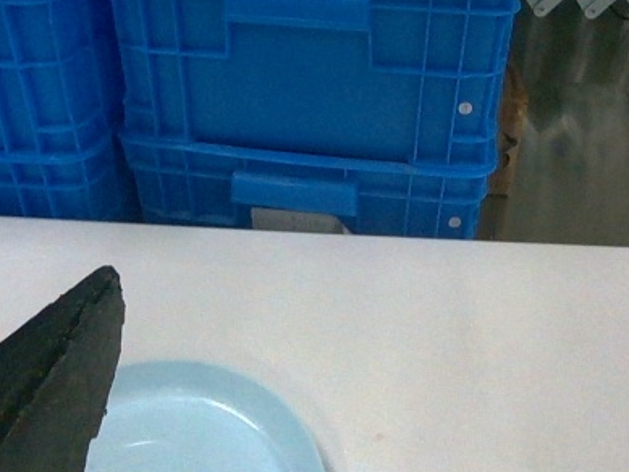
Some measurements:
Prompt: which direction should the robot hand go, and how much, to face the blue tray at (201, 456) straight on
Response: 8.1 centimeters left / 24.7 centimeters down

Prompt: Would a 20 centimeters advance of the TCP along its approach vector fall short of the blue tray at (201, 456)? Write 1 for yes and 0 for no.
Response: 0

